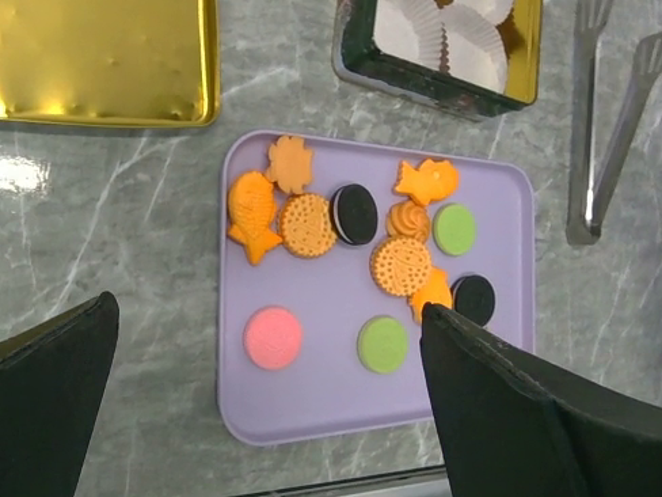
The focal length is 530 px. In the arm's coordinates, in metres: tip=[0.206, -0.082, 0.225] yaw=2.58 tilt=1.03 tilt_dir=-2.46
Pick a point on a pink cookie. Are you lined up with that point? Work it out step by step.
Pink cookie: at (273, 332)
Going straight down, the gripper lands at: (125, 293)
Offset right in the picture ≈ 0.101 m
Offset up in the picture ≈ -0.027 m
Picture right, in the arm's axes = (cos(yaw), sin(yaw)) = (cos(2.58), sin(2.58)) = (-0.846, 0.533)
Picture up, in the arm's axes = (-sin(yaw), cos(yaw)) = (-0.533, -0.846)
Move = offset right × picture right + offset up × picture up = 0.101 × (-0.846, 0.533) + (-0.027) × (-0.533, -0.846) = (-0.071, 0.077) m
New position = tip + move = (0.206, -0.082) + (-0.071, 0.077) = (0.135, -0.005) m
Length of the move = √((-0.071)² + 0.077²) = 0.105 m
Lined up (within 0.02 m)? 0.105 ≥ 0.02, so no
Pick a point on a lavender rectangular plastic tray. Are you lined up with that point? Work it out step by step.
Lavender rectangular plastic tray: at (324, 394)
Going straight down, the gripper lands at: (125, 293)
Offset right in the picture ≈ 0.148 m
Offset up in the picture ≈ -0.076 m
Picture right, in the arm's axes = (cos(yaw), sin(yaw)) = (cos(2.58), sin(2.58)) = (-0.846, 0.533)
Picture up, in the arm's axes = (-sin(yaw), cos(yaw)) = (-0.533, -0.846)
Move = offset right × picture right + offset up × picture up = 0.148 × (-0.846, 0.533) + (-0.076) × (-0.533, -0.846) = (-0.085, 0.143) m
New position = tip + move = (0.206, -0.082) + (-0.085, 0.143) = (0.121, 0.061) m
Length of the move = √((-0.085)² + 0.143²) = 0.166 m
Lined up (within 0.02 m)? 0.166 ≥ 0.02, so no
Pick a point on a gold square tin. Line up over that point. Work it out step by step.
Gold square tin: at (71, 21)
Going straight down, the gripper lands at: (125, 293)
Offset right in the picture ≈ -0.040 m
Offset up in the picture ≈ 0.169 m
Picture right, in the arm's axes = (cos(yaw), sin(yaw)) = (cos(2.58), sin(2.58)) = (-0.846, 0.533)
Picture up, in the arm's axes = (-sin(yaw), cos(yaw)) = (-0.533, -0.846)
Move = offset right × picture right + offset up × picture up = -0.040 × (-0.846, 0.533) + 0.169 × (-0.533, -0.846) = (-0.056, -0.164) m
New position = tip + move = (0.206, -0.082) + (-0.056, -0.164) = (0.150, -0.246) m
Length of the move = √((-0.056)² + (-0.164)²) = 0.173 m
Lined up before the move (within 0.02 m)? 0.173 ≥ 0.02, so no
